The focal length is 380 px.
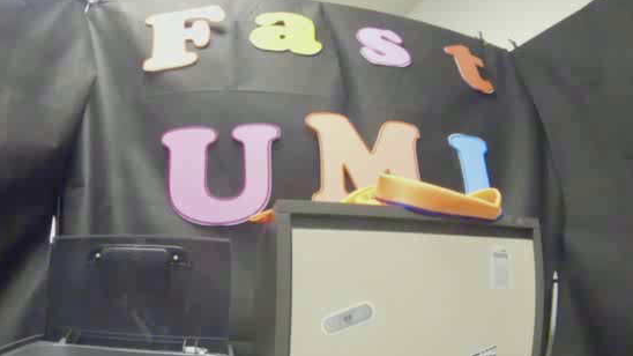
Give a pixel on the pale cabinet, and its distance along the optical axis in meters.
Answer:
(409,354), 0.365 meters

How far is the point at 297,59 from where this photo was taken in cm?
111.4

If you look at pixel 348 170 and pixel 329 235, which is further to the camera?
pixel 348 170

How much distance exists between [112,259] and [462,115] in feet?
3.670

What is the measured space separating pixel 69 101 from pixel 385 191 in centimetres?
78.3

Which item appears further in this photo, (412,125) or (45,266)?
(412,125)

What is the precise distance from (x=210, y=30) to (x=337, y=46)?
1.289 ft

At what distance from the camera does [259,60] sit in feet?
3.545

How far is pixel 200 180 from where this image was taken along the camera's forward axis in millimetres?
911

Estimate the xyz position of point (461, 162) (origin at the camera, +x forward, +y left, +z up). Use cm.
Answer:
(108.6, -43.6, 7.7)

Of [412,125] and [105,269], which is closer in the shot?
[105,269]

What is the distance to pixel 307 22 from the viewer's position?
3.966ft

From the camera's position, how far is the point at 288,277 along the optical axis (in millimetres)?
364

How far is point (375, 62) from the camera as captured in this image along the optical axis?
3.891ft

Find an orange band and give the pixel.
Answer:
[438, 195]

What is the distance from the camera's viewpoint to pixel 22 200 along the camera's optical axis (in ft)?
1.983

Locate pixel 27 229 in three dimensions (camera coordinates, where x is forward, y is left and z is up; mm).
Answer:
(615, 592, -89)

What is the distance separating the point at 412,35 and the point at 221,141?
909mm

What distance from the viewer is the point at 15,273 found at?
22.18 inches
